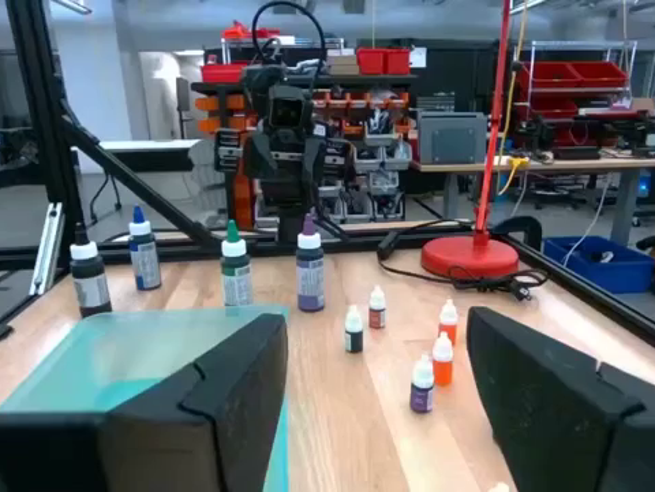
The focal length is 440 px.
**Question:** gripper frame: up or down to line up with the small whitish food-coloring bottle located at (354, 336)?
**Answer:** down

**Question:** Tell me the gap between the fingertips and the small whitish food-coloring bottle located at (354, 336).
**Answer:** 35.1 cm

